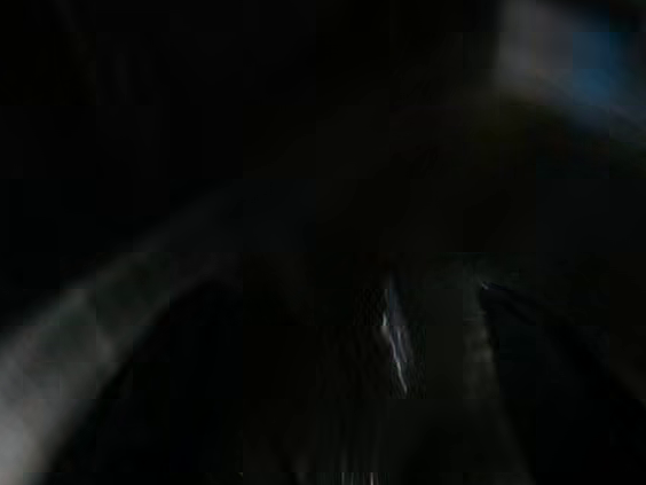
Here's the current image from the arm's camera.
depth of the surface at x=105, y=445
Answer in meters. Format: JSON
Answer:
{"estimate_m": 0.064}
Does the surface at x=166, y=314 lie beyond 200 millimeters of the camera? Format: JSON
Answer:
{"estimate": false}
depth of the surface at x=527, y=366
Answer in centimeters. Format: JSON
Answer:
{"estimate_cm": 8.4}
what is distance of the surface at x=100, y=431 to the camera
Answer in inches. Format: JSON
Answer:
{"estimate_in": 2.6}
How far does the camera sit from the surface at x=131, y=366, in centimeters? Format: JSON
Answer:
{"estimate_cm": 7.5}
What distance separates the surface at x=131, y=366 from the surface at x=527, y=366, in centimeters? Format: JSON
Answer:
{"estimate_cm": 6.9}
